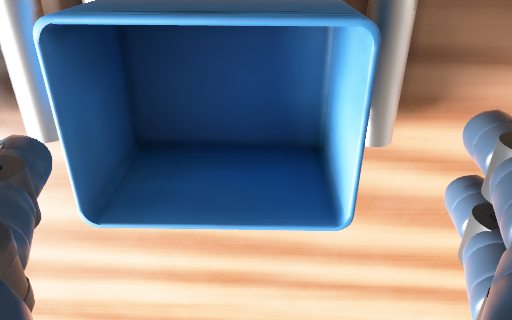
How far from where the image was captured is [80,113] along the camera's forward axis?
16.6cm

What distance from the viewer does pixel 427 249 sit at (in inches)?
12.86

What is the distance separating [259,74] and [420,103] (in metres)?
0.120

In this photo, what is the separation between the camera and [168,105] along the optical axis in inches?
8.96

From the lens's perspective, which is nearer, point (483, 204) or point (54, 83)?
point (483, 204)

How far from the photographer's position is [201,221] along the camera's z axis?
0.174 m

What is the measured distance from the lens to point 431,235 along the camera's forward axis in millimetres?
320

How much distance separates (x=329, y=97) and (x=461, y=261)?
123mm

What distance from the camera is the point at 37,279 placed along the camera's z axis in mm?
351

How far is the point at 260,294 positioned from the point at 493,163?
0.942 feet

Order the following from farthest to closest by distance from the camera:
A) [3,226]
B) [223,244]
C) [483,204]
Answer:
[223,244] > [483,204] > [3,226]

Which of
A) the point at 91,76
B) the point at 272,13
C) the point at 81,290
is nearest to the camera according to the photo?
the point at 272,13

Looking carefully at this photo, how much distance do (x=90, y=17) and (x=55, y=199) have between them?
0.220m

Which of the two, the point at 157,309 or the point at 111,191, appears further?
the point at 157,309

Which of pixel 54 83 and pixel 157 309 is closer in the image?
pixel 54 83

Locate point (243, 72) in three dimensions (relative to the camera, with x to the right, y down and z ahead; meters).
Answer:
(-0.007, -0.049, 0.218)

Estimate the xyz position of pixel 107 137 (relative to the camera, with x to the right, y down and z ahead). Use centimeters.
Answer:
(-7.4, -1.1, 19.5)

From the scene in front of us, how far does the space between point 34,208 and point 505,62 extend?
275 millimetres

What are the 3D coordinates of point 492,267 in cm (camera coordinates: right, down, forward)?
(5.6, 2.5, 9.3)

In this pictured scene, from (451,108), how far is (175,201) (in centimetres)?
19.7

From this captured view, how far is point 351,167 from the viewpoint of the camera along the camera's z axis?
162 mm

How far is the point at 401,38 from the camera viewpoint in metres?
0.211

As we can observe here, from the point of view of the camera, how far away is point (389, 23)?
0.681ft
